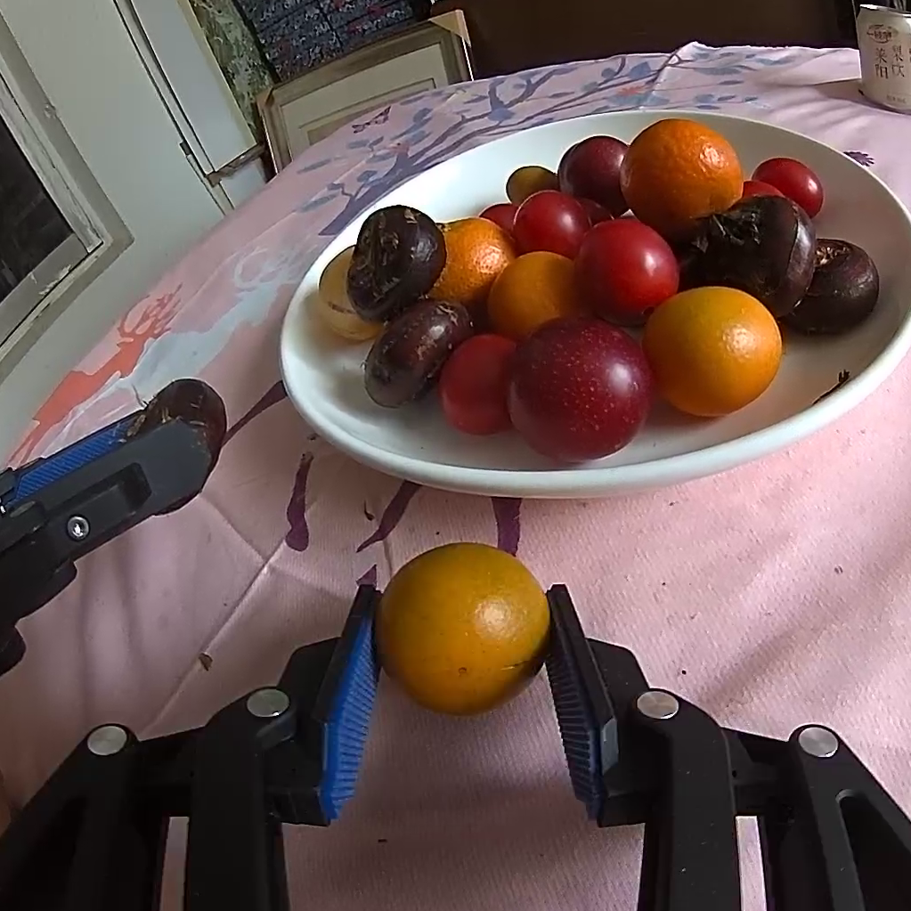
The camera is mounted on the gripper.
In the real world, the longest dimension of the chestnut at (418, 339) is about 0.040 m.
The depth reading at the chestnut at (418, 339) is 0.164 m.
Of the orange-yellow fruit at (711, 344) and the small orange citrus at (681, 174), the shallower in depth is the orange-yellow fruit.
